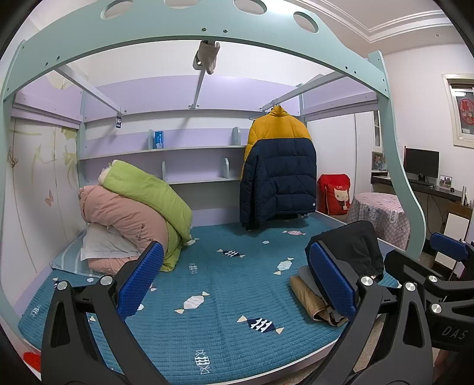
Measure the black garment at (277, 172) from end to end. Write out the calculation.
Actual size ≈ 50.7 cm
Opposite edges: (277, 138), (278, 215)
Apparent size = sqrt((278 - 277)^2 + (215 - 138)^2) = 77 px
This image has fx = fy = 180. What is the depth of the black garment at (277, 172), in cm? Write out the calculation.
Distance = focal length * actual size / apparent size = 180 * 50.7 / 77 = 118.5 cm
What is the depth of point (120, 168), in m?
0.82
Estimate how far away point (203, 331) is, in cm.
46.1
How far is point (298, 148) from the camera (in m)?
1.12
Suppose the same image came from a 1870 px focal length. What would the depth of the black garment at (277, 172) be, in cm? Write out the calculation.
Distance = focal length * actual size / apparent size = 1870 * 50.7 / 77 = 1231.3 cm
